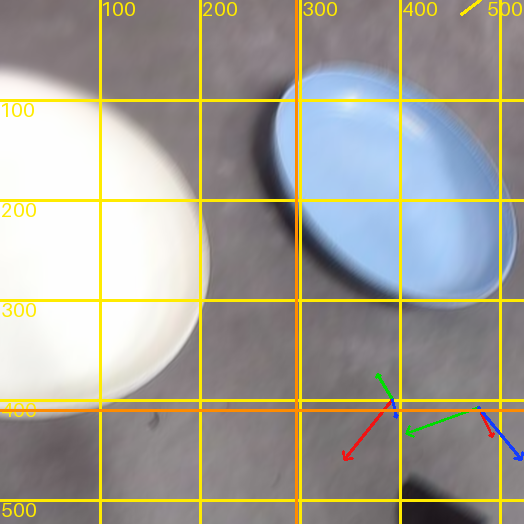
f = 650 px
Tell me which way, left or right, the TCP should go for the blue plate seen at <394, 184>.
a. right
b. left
a
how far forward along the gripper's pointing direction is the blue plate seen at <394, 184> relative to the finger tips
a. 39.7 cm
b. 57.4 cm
a
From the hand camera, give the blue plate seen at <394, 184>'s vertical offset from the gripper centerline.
up: 1.1 cm
